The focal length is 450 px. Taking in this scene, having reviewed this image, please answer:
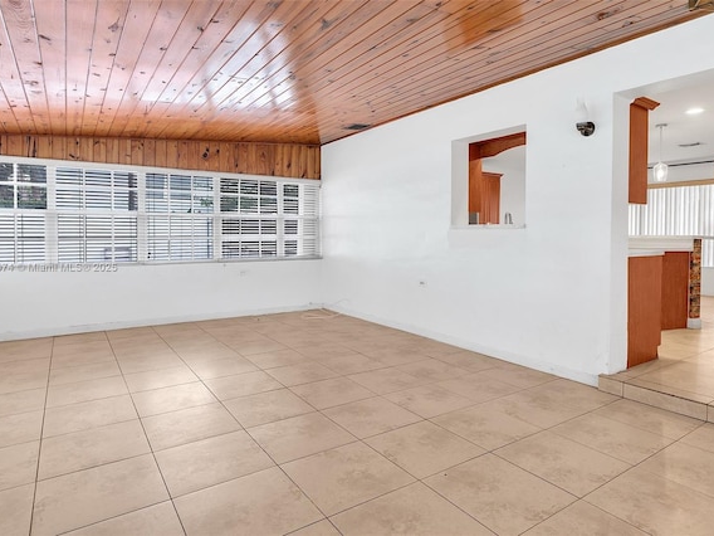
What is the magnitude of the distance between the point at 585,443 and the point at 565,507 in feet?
2.29

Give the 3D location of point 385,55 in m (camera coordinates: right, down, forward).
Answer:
(0.20, -1.53, 3.27)

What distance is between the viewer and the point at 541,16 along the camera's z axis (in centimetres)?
266

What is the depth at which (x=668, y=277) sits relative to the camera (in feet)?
15.6

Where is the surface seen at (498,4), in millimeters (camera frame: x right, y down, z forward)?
(784, -1460, 2512)

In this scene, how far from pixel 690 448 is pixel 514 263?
1903 mm

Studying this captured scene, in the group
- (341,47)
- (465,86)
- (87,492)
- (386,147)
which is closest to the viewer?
(87,492)

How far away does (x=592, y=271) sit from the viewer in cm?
337

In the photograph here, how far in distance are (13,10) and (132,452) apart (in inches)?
93.7

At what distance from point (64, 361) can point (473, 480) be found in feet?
12.4

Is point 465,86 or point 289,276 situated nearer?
point 465,86

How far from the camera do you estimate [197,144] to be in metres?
6.04

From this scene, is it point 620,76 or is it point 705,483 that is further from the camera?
point 620,76

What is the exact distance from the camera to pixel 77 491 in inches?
79.5

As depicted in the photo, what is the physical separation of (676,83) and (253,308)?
5.33 metres

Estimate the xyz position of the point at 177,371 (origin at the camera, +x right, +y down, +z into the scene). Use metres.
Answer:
(-1.50, 0.87, 3.80)

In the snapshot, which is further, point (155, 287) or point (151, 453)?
point (155, 287)

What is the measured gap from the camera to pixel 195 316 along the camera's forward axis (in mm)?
6061

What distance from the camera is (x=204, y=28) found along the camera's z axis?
2.69 m

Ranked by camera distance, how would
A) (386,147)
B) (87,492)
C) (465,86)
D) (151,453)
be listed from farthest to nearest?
(386,147) > (465,86) > (151,453) > (87,492)

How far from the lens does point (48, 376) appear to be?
3675 millimetres

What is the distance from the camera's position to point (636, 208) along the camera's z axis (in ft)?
29.0

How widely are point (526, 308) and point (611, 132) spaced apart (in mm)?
1519
